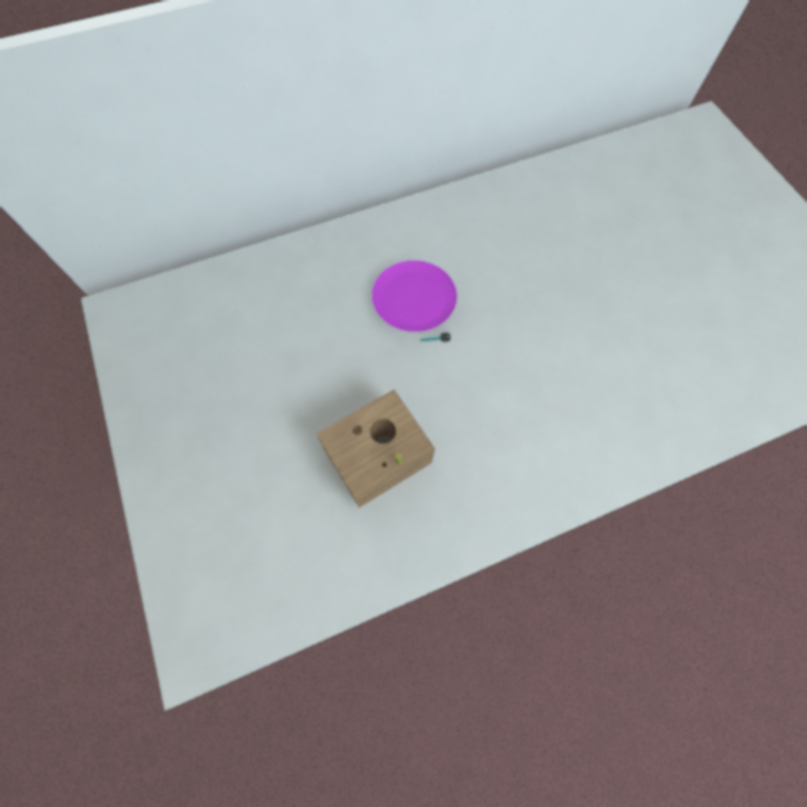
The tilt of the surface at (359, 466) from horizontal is 0 deg.
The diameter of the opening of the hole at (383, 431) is 1.5 inches.
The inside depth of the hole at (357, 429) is 0.4 inches.
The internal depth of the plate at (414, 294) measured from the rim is 0.4 inches.
